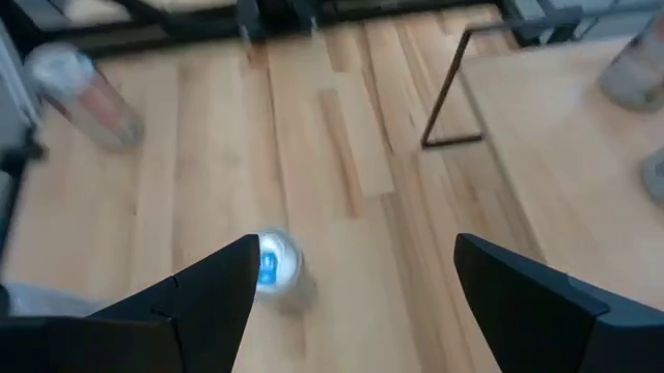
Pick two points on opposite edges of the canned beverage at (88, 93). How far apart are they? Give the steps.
Physical size ~ 6.0 cm
Edge pixels: (66, 116), (104, 78)
Size in pixels = sqrt((104 - 66)**2 + (116 - 78)**2) = 54 px
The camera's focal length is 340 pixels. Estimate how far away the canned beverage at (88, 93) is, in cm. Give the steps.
Distance from the camera = focal length * physical size / size in pixels = 340 * 6.0 / 54 = 37.8 cm
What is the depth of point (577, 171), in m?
0.260
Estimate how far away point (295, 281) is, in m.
0.243
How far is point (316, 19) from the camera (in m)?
0.527
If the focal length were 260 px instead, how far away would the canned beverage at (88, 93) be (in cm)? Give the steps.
Distance from the camera = focal length * physical size / size in pixels = 260 * 6.0 / 54 = 28.9 cm
